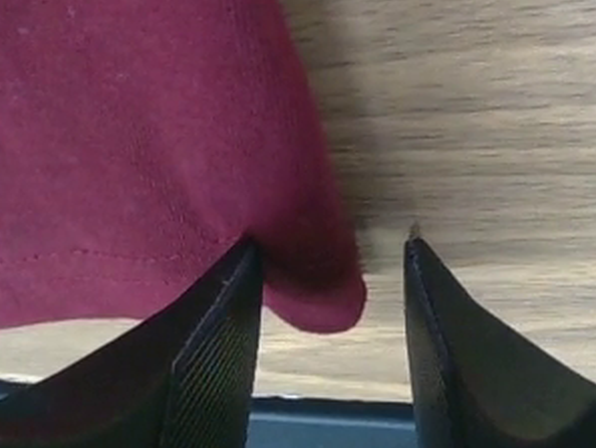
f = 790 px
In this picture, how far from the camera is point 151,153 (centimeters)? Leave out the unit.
13.2
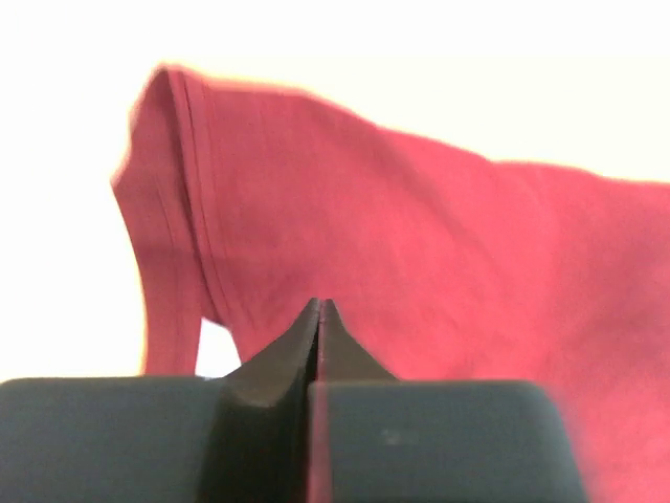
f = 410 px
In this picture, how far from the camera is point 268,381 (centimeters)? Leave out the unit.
7.7
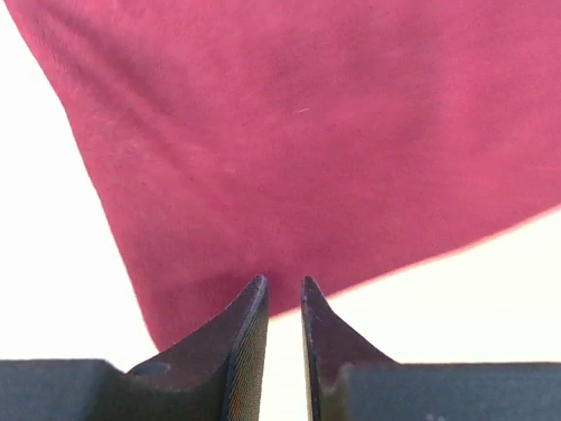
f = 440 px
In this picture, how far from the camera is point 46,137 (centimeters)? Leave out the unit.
15.1
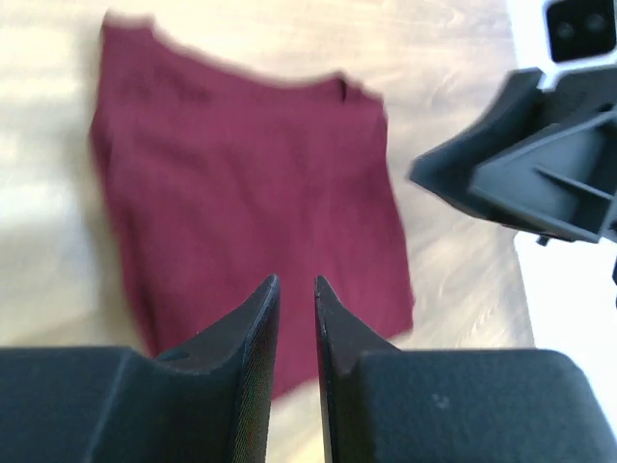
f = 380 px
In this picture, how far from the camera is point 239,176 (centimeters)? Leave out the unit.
24.7
